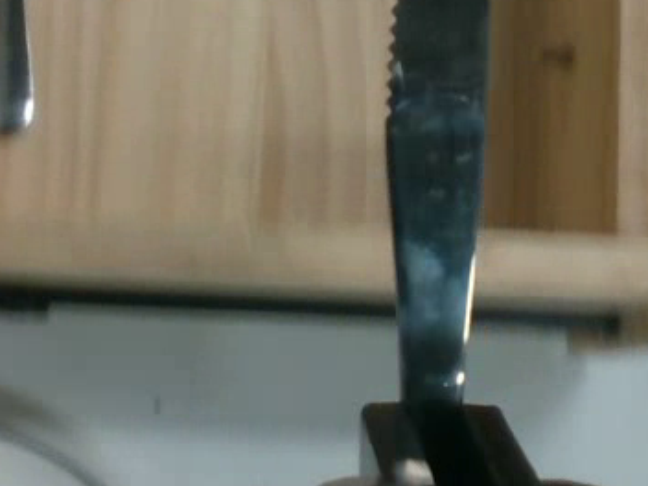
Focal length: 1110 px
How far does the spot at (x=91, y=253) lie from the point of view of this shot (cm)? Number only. 31
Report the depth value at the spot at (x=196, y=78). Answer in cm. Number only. 42
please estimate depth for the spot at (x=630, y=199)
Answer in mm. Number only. 334
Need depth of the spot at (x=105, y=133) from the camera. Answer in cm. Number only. 42
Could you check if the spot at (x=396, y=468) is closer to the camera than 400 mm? Yes
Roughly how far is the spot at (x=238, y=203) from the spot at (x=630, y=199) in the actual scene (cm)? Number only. 15
